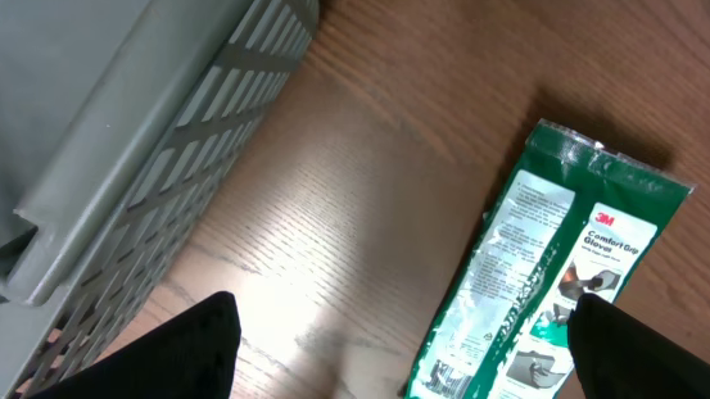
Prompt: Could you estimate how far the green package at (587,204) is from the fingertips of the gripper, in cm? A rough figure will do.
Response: 29 cm.

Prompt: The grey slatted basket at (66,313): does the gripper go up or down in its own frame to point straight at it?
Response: Down.

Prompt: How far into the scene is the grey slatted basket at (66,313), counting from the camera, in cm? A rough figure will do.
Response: 17 cm.

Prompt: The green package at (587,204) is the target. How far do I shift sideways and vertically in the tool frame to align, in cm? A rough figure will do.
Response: 15 cm right / 10 cm down.

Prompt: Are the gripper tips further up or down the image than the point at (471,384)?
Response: Up.

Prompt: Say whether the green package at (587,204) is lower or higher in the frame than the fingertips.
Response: Higher.

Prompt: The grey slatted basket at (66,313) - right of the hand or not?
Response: Nope.

